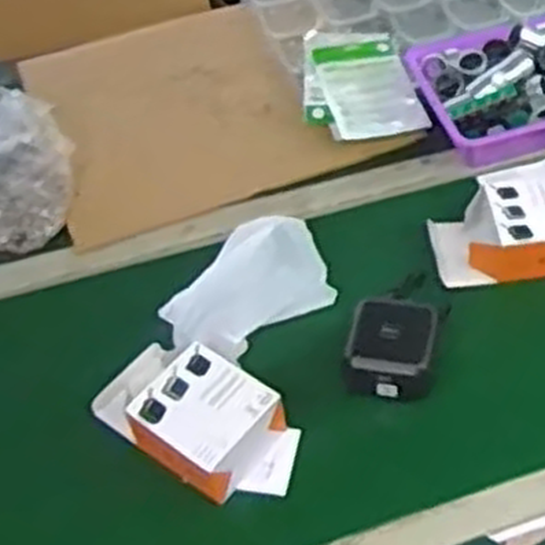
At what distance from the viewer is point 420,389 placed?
3.236ft

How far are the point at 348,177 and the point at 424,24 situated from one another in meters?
0.32

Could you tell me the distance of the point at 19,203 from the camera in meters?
1.18

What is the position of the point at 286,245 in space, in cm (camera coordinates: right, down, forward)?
(1.6, -3.1, 106.2)

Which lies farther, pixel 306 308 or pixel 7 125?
pixel 7 125

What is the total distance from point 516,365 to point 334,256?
243 millimetres

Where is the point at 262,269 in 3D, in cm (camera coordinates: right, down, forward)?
(-0.9, -0.4, 104.5)

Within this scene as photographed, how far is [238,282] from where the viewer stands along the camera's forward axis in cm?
104.8

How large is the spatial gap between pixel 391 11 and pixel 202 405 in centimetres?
73.1

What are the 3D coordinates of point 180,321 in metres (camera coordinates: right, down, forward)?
(-0.097, 0.052, 1.052)

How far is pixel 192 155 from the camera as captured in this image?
1.26m

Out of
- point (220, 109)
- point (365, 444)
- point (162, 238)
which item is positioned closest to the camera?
point (365, 444)

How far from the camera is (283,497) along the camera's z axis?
969mm

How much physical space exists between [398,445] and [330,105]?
483 millimetres

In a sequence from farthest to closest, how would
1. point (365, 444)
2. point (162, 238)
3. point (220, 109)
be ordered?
1. point (220, 109)
2. point (162, 238)
3. point (365, 444)

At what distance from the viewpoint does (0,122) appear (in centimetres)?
120.2

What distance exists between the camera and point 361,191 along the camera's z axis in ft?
3.98

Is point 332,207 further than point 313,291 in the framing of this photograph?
Yes

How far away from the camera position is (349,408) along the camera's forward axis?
99.3 cm

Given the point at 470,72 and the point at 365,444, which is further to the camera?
the point at 470,72

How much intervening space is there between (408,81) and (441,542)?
2.111 ft

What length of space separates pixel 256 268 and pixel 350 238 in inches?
5.44

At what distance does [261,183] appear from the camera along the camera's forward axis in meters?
1.22
